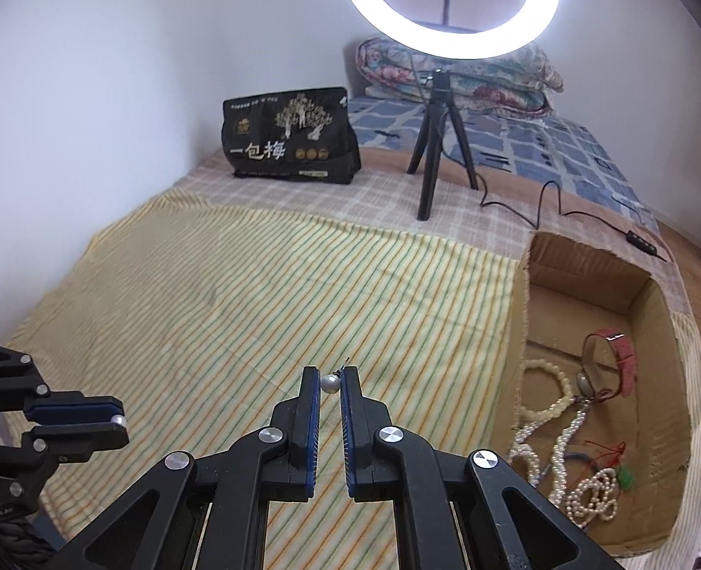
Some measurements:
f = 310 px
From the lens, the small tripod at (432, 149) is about 35 centimetres away.
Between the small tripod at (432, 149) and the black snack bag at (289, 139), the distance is 22 centimetres.
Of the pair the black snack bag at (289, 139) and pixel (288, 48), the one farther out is pixel (288, 48).
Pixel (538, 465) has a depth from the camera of 15 centimetres.
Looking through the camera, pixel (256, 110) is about 43 centimetres away.
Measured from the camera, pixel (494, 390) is 21 centimetres away.
